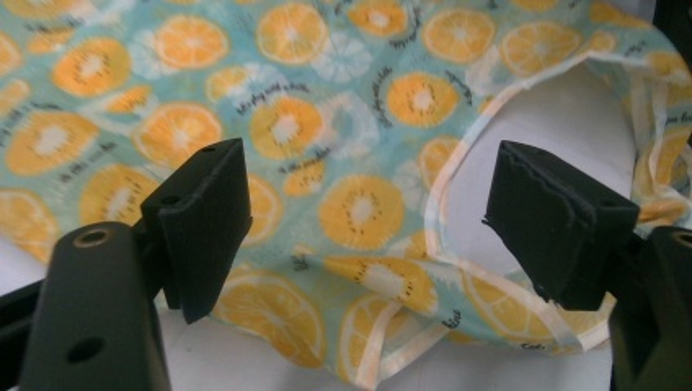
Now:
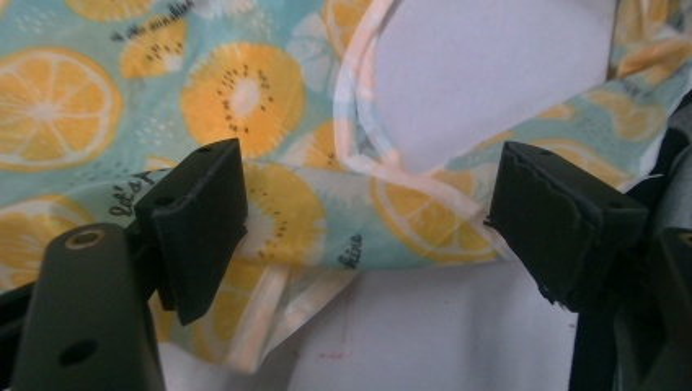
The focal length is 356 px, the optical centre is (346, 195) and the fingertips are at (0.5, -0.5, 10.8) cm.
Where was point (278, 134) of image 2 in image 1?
[385, 236]
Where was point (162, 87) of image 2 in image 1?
[308, 202]
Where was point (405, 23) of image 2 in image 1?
[471, 171]
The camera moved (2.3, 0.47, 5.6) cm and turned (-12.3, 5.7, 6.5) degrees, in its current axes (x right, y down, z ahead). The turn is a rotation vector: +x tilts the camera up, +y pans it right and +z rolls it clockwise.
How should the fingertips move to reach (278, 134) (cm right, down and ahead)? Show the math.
Match in image 1: (385, 236)
Lens distortion: small
With the camera's turn undone = (385, 236) rotated by (12.3, -5.7, -6.5) degrees = (349, 157)
Parallax in x = 349 − 278 = 71 px
Pixels from centre = 349 − 346 = 3 px
Depth = (focal length × move right − pixels from centre × move ahead) ÷ parallax = (356 × 2.3 − 3 × 5.6) ÷ 71 = (818.8 − 16.8) ÷ 71 = 802 ÷ 71 = 11.3 cm
Right of the camera = (x − centre x) × depth ÷ focal length = (278 − 346) × 11.3 ÷ 356 = -2.2 cm
Down from the camera = (y − centre y) × depth ÷ focal length = (134 − 195) × 11.3 ÷ 356 = -1.9 cm
From the fingertips = (right, down, depth) − fingertips = (-2.2, -1.9, 11.3) − (0.5, -0.5, 10.8) = (-2.7, -1.4, 0.5) cm
If I closed now, would that point be between the fingertips? maybe
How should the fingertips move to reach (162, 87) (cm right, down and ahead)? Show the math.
Match in image 1: (308, 202)
Lens distortion: small
With the camera's turn undone = (308, 202) rotated by (12.3, -5.7, -6.5) degrees = (267, 131)
Parallax in x = 267 − 162 = 105 px
Pixels from centre = 267 − 346 = -79 px
Depth = (focal length × move right − pixels from centre × move ahead) ÷ parallax = (356 × 2.3 − (-79) × 5.6) ÷ 105 = (818.8 − (-442.4)) ÷ 105 = 1261.2 ÷ 105 = 12.0 cm
Right of the camera = (x − centre x) × depth ÷ focal length = (162 − 346) × 12.0 ÷ 356 = -6.2 cm
Down from the camera = (y − centre y) × depth ÷ focal length = (87 − 195) × 12.0 ÷ 356 = -3.6 cm
From the fingertips = (right, down, depth) − fingertips = (-6.2, -3.6, 12.0) − (0.5, -0.5, 10.8) = (-6.7, -3.1, 1.2) cm
If I closed now, would that point be between the fingertips? no
